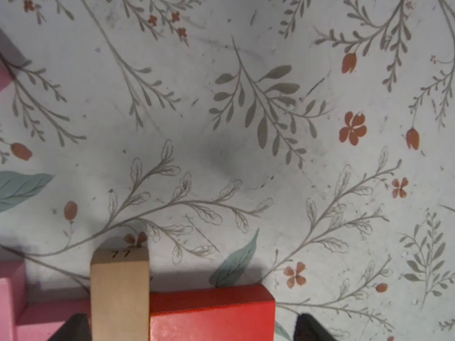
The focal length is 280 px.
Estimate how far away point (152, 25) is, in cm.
11.9
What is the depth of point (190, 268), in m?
0.137
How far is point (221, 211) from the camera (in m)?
0.136
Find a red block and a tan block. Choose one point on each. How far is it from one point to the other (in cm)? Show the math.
Red block: at (210, 327), depth ≈ 12.5 cm
Tan block: at (118, 268), depth ≈ 11.5 cm
Offset in the image plane ≈ 4.9 cm
Depth offset = 12.5 − 11.5 = 1.0 cm
Straight-line distance = √(offset in the image plane² + depth offset²) = √(4.9² + 1.0²) = 5.0 cm
